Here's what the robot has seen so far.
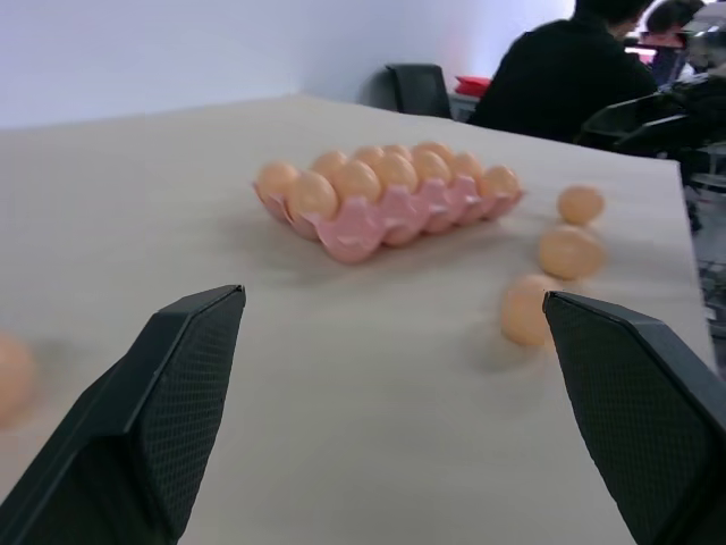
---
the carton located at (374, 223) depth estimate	31.3 centimetres
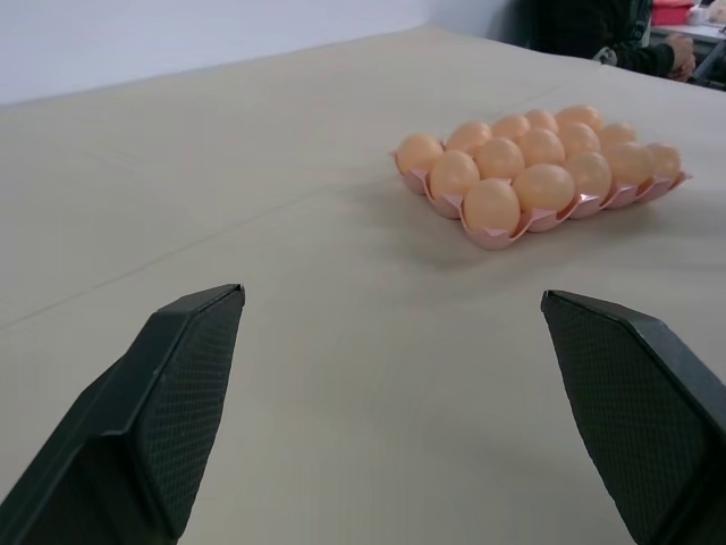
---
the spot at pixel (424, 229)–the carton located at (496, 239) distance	5.5 centimetres
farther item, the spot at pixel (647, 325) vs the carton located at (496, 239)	the carton located at (496, 239)
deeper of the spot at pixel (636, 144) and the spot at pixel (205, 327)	the spot at pixel (636, 144)
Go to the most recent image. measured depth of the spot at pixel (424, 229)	33.1 centimetres
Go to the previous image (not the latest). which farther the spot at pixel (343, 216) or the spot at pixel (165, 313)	the spot at pixel (343, 216)
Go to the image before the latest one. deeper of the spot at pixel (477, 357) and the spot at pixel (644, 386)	the spot at pixel (477, 357)
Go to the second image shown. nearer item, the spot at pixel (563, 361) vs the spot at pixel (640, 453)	the spot at pixel (640, 453)
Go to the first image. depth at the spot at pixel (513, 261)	34.8 centimetres
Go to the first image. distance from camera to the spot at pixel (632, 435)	7.0 centimetres
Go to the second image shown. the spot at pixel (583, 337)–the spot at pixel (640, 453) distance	2.3 centimetres
